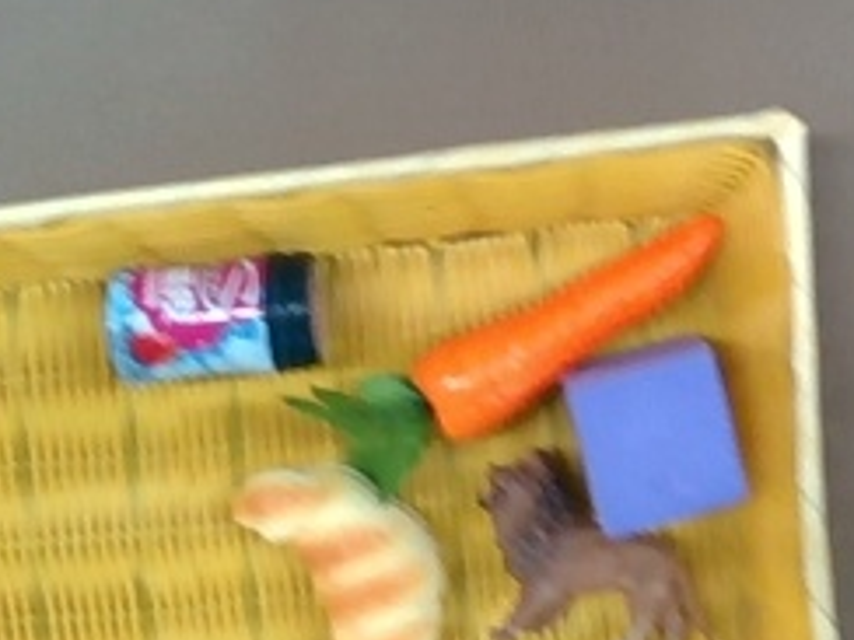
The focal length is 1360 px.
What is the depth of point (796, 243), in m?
0.529
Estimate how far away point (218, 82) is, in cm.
56.3
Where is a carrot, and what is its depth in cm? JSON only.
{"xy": [477, 379], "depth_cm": 54.4}
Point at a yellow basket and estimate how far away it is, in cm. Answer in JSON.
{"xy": [19, 519], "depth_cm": 56.9}
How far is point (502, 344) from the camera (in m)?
0.549
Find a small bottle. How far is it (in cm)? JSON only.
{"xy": [239, 316], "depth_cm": 52.2}
